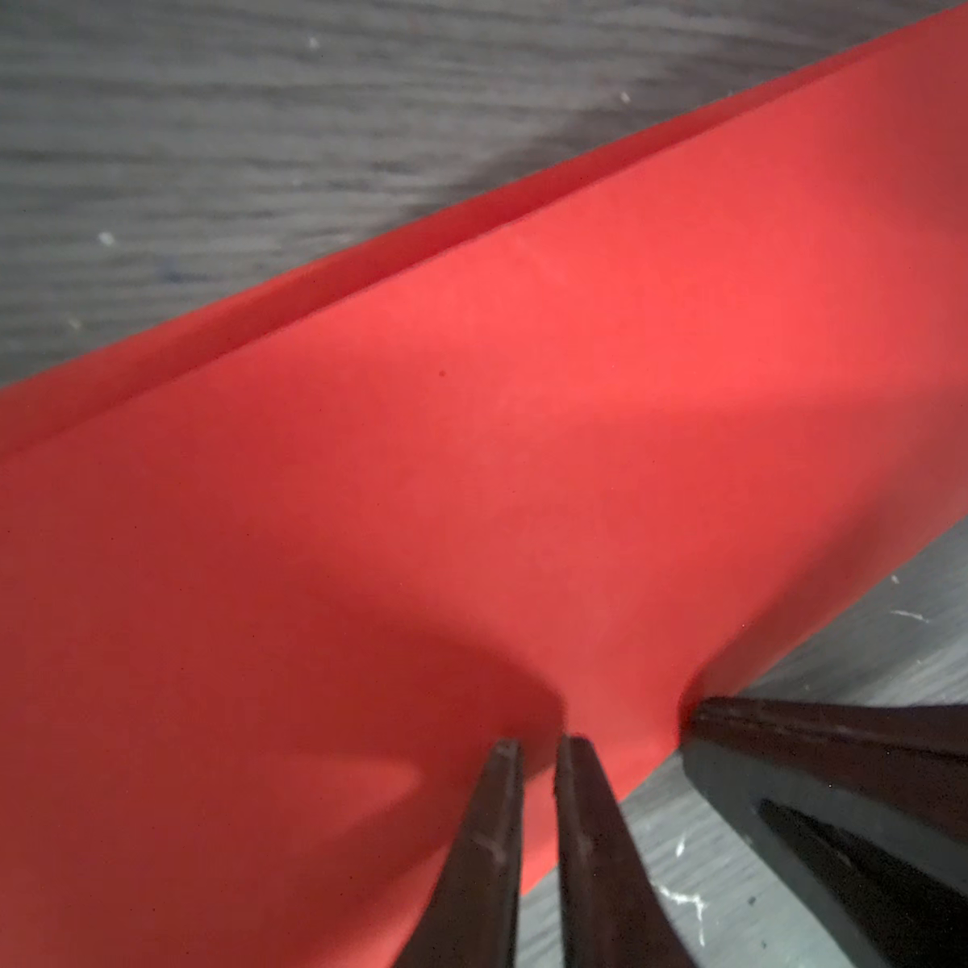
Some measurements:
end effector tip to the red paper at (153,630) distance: 0.063 m
